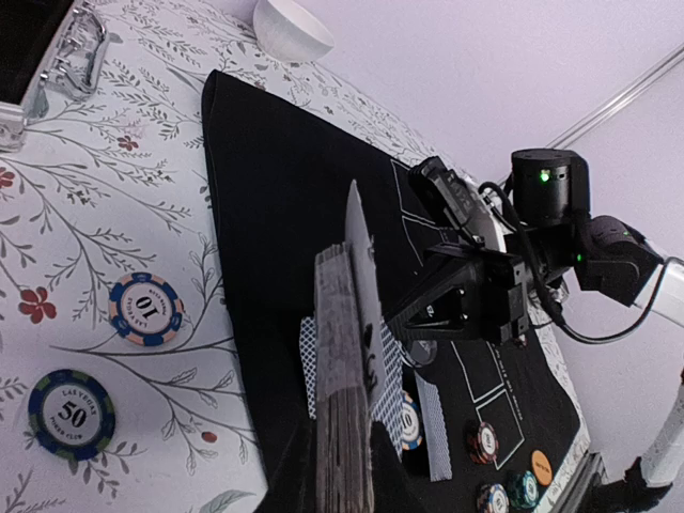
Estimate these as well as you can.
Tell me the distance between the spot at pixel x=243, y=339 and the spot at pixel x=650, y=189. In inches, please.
36.5

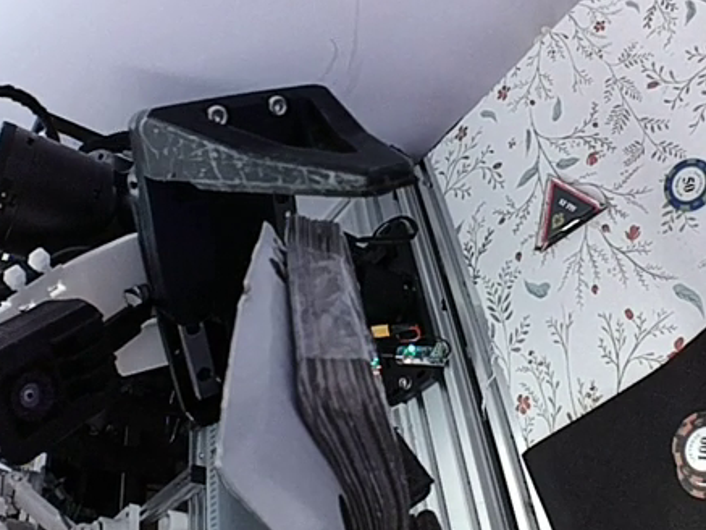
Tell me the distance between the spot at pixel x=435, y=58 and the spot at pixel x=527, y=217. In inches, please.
9.4

